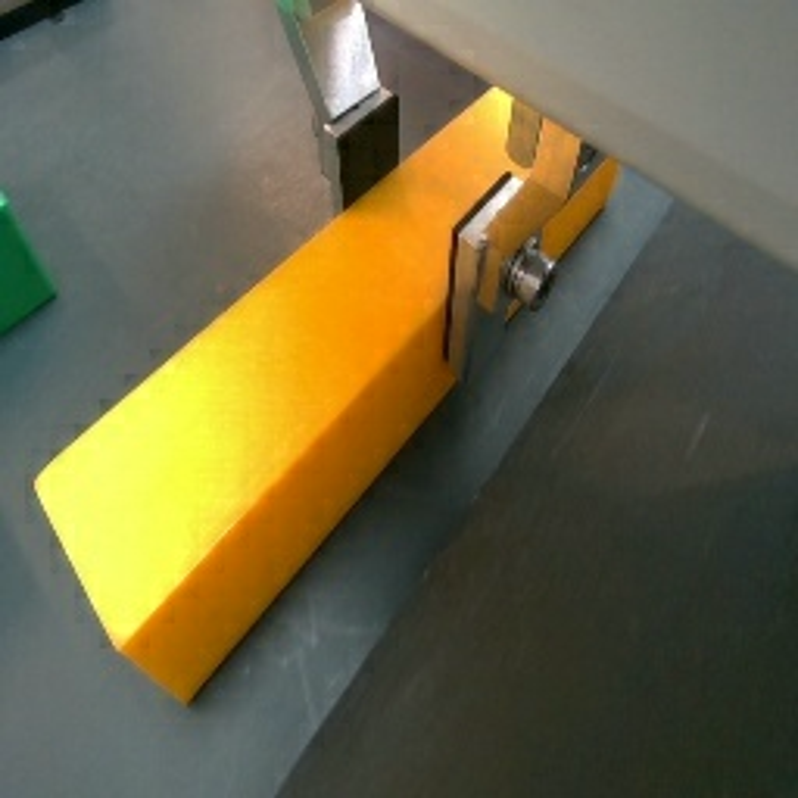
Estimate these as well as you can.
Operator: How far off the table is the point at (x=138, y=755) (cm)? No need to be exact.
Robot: 0 cm.
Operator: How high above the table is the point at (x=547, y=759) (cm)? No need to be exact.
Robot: 5 cm.
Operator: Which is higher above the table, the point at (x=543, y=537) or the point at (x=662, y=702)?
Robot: The point at (x=662, y=702).
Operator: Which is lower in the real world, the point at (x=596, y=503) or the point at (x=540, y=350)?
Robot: The point at (x=540, y=350).
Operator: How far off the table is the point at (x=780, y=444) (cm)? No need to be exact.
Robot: 6 cm.
